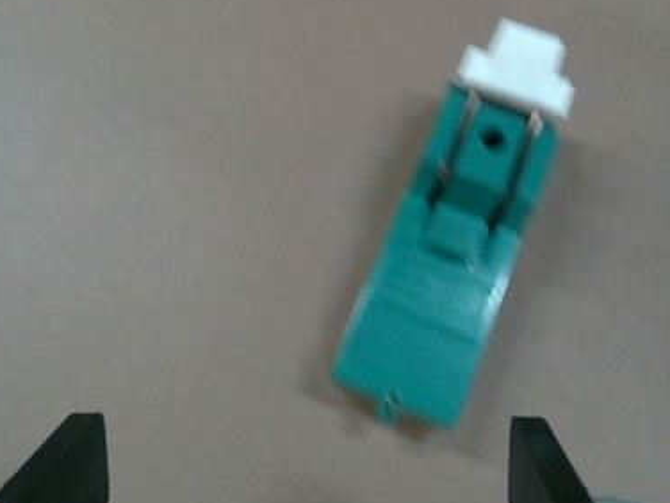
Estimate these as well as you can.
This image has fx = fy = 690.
If I drew a straight line from the spot at (93, 355) to the spot at (6, 418), how long would it be (cm)?

3.5 cm.

How far from the camera would you say the spot at (93, 355) is (cm)?

25.3 cm.

Could you work out the distance between the spot at (371, 170) and the spot at (615, 218) (cm)?

9.9 cm.

